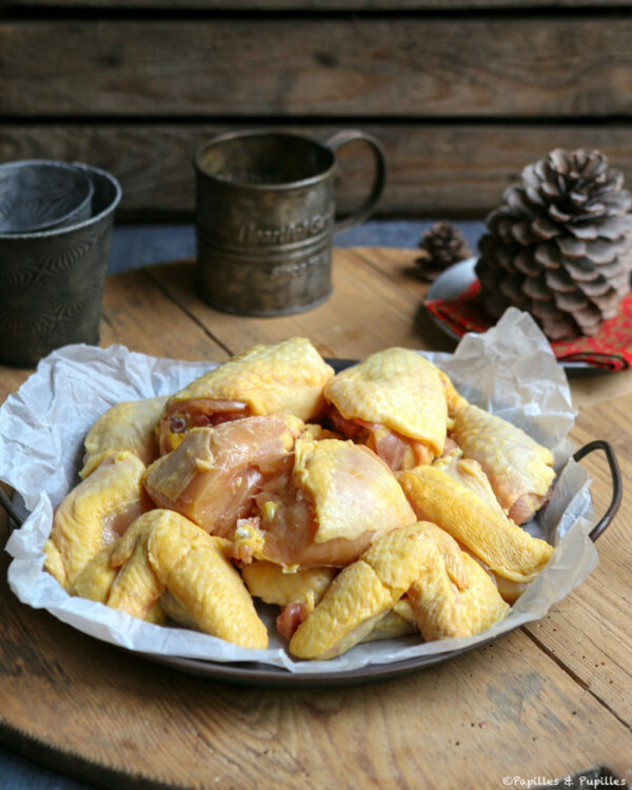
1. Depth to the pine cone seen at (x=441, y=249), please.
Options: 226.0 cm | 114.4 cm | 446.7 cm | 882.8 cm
114.4 cm
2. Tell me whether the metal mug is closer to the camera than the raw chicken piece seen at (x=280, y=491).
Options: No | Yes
No
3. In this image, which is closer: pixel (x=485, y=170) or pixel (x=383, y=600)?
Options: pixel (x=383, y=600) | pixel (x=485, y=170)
pixel (x=383, y=600)
